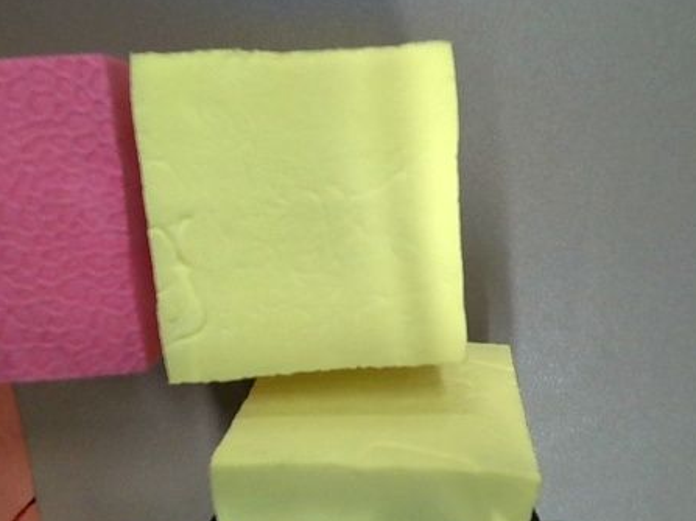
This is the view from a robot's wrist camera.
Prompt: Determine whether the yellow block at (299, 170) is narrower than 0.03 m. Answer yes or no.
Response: No.

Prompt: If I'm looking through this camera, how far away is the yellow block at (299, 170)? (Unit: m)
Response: About 0.114 m.

